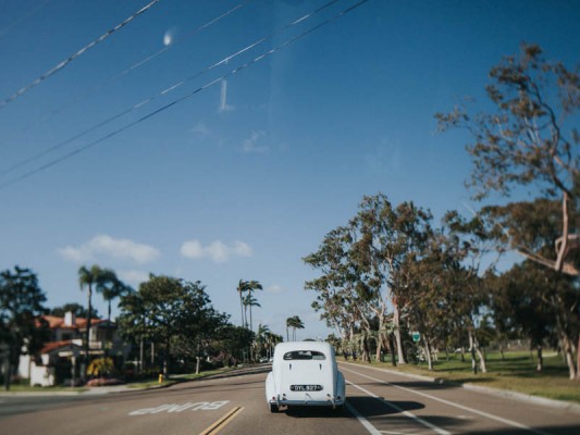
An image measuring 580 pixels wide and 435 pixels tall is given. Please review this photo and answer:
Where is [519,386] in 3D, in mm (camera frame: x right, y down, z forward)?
(8843, 6525, 16245)

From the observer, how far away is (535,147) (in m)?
21.7

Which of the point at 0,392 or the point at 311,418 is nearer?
the point at 311,418

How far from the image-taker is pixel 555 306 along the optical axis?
96.7 feet

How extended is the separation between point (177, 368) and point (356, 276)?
28133 millimetres

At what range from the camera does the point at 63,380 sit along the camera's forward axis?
41417 mm

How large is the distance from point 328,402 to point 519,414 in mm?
4630

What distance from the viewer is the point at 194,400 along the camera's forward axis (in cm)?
1672

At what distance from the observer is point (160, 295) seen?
40.5m

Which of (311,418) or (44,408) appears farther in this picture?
(44,408)

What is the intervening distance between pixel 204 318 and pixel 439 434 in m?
36.9

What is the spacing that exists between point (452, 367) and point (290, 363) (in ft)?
137

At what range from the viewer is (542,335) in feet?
111

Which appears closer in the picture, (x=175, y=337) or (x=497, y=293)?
(x=497, y=293)

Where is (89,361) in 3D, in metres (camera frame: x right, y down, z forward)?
(-21.80, 15.71, 45.33)

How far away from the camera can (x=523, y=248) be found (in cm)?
2550

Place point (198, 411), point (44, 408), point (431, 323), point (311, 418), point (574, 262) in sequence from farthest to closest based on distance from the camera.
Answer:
1. point (431, 323)
2. point (574, 262)
3. point (44, 408)
4. point (198, 411)
5. point (311, 418)

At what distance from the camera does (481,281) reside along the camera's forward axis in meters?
29.3

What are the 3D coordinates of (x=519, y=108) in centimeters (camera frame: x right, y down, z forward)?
(1181, -562, 2171)

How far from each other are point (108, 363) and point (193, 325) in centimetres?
824

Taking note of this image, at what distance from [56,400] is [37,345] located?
2035 centimetres

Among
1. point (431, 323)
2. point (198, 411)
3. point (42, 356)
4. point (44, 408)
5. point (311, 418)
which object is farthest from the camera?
point (42, 356)

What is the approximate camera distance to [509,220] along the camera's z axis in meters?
28.7
